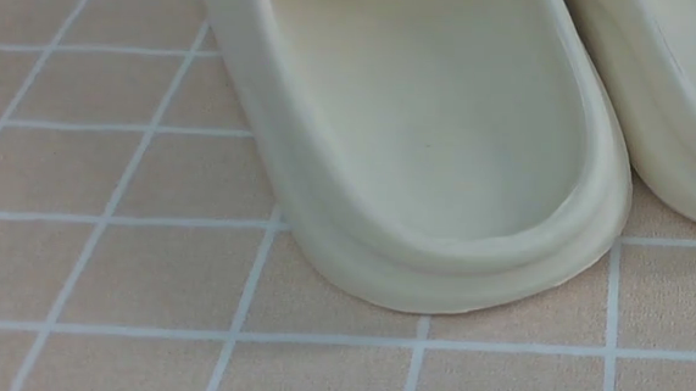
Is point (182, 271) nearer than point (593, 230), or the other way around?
point (593, 230)

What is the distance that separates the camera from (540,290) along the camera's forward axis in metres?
0.274

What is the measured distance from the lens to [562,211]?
266 millimetres

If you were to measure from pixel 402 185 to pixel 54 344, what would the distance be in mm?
98

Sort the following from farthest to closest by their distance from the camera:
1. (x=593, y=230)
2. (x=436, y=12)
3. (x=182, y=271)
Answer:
(x=436, y=12) → (x=182, y=271) → (x=593, y=230)

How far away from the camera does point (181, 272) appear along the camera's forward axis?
0.310 m

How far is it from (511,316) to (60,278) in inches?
4.89

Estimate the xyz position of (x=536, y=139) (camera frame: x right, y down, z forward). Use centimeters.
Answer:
(5.1, -1.5, 29.5)

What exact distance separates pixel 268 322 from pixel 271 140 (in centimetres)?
5.2

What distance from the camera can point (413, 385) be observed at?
0.269 meters

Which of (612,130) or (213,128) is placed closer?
(612,130)

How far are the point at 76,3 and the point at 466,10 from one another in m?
0.153

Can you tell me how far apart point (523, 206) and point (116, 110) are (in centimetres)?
15.0

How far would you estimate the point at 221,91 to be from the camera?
14.46 inches

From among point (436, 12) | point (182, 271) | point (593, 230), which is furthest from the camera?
point (436, 12)

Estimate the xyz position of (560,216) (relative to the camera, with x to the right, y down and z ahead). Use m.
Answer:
(0.052, 0.005, 0.265)

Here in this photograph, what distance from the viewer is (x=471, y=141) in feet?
0.997

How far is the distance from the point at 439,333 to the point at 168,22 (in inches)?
6.93

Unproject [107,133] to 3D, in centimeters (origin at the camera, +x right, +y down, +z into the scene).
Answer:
(-7.4, -1.9, 36.0)

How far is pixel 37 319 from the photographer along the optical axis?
30.5cm

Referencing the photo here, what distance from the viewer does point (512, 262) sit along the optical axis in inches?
10.34

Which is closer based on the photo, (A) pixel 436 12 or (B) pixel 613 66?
(B) pixel 613 66

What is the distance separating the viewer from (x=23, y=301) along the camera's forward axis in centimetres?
31.1
